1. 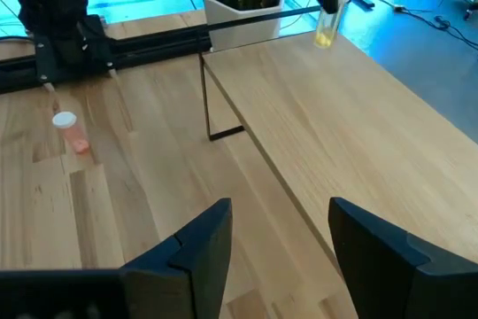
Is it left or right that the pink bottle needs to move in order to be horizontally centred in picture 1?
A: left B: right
B
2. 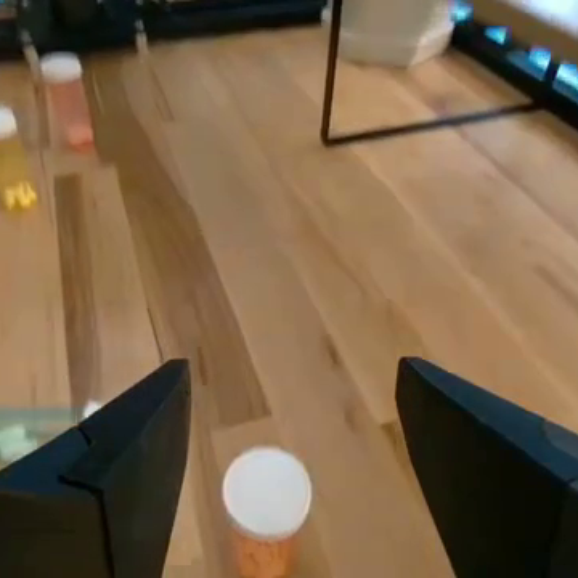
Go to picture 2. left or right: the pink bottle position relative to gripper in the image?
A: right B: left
B
